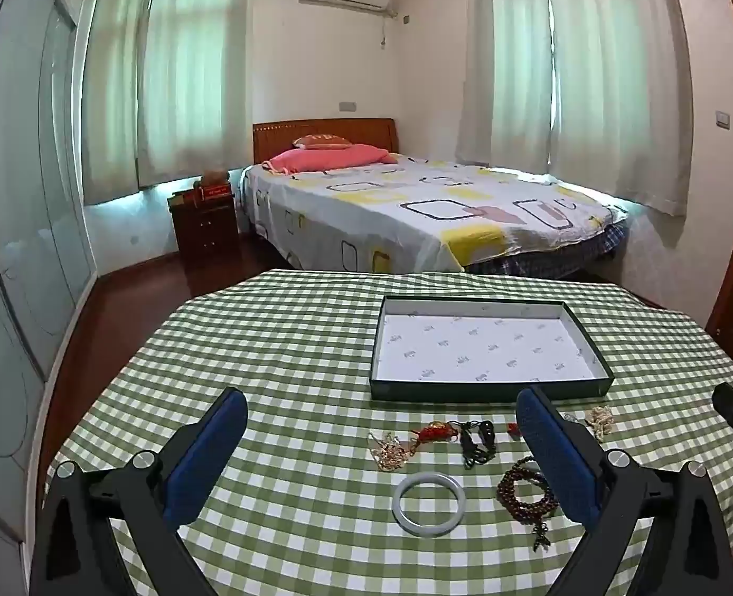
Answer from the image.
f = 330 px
[request] How far do you reckon the surface at (336, 42) is from the surface at (341, 562)?
(1) 321 centimetres
(2) 1080 centimetres
(3) 175 centimetres
(4) 589 centimetres
[reply] 1
[request] Along the viewing direction, how far away is the surface at (227, 111)?
(1) 392 centimetres
(2) 778 centimetres
(3) 197 centimetres
(4) 1545 centimetres
[reply] 3
[request] What's the camera depth reading for the surface at (284, 73)?
(1) 216 centimetres
(2) 472 centimetres
(3) 45 centimetres
(4) 99 centimetres
[reply] 1
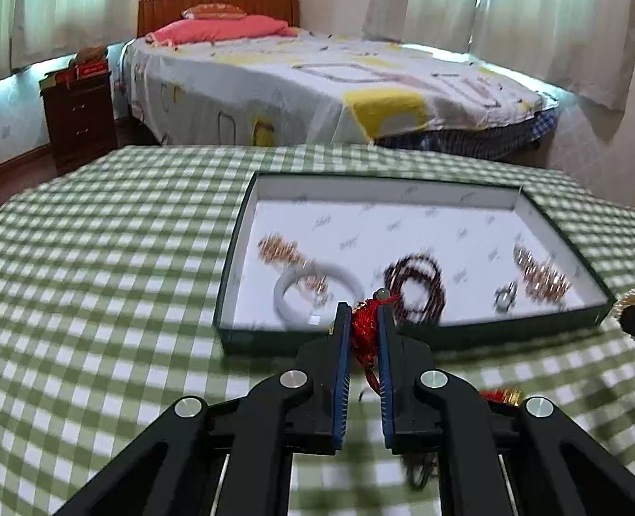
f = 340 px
[request] How far do you reckon the surface at (508, 102) is from the surface at (459, 122)?
(1) 106 centimetres
(2) 469 centimetres
(3) 223 centimetres
(4) 51 centimetres
[reply] 4
[request] Along the viewing direction, how far away is the surface at (459, 122)?
(1) 76 centimetres
(2) 52 centimetres
(3) 25 centimetres
(4) 36 centimetres
[reply] 1
[request] What's the camera depth reading for the surface at (224, 111)?
(1) 144 centimetres
(2) 45 centimetres
(3) 80 centimetres
[reply] 3
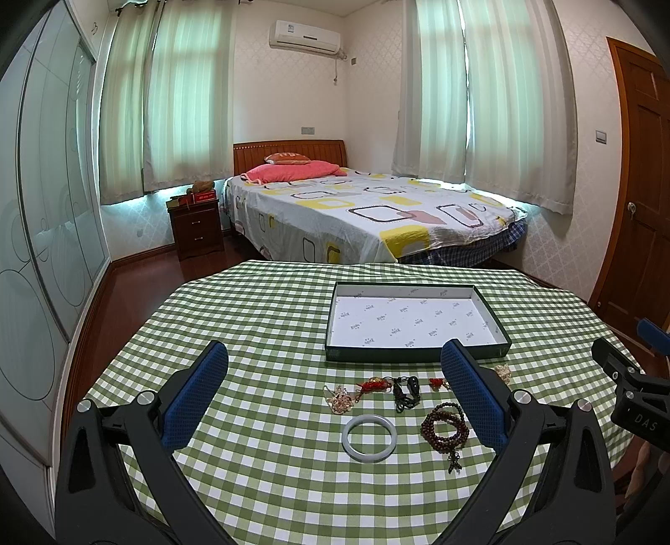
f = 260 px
[request] How far do you reckon the surface at (168, 210) is from the surface at (418, 432)?
(1) 223 centimetres
(2) 421 centimetres
[reply] 1
[request] Along the viewing direction, how far away is the surface at (138, 286)?
(1) 729 centimetres
(2) 159 centimetres
(3) 341 centimetres
(4) 1561 centimetres
[reply] 2
[request] What's the camera depth reading for the surface at (168, 210)?
(1) 178 centimetres
(2) 114 centimetres
[reply] 1
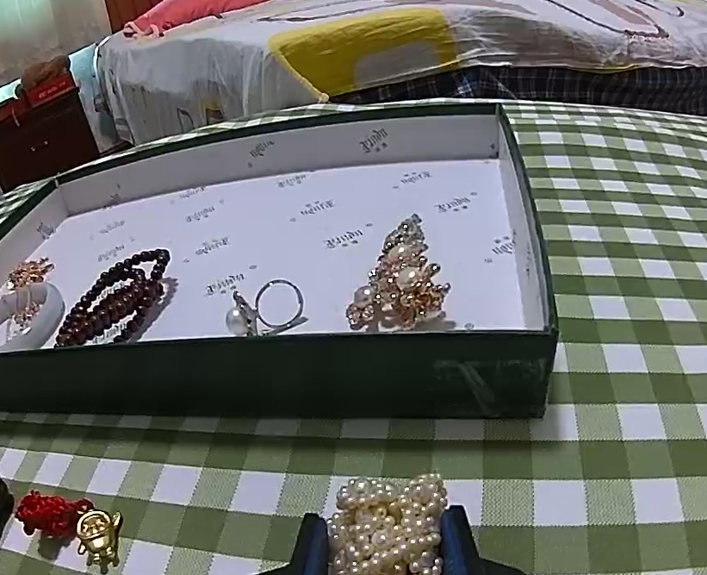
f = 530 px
[request] How far do you reckon the surface at (375, 33) is from the surface at (614, 325)?
(1) 15 centimetres
(2) 26 centimetres
(3) 8 centimetres
(4) 48 centimetres
[reply] 4
[request] Along the viewing direction, how far away is the surface at (375, 33)?
(1) 55 centimetres
(2) 33 centimetres
(3) 92 centimetres
(4) 19 centimetres
[reply] 1
[request] What's the camera depth reading for the surface at (102, 121)?
(1) 118 centimetres
(2) 214 centimetres
[reply] 2
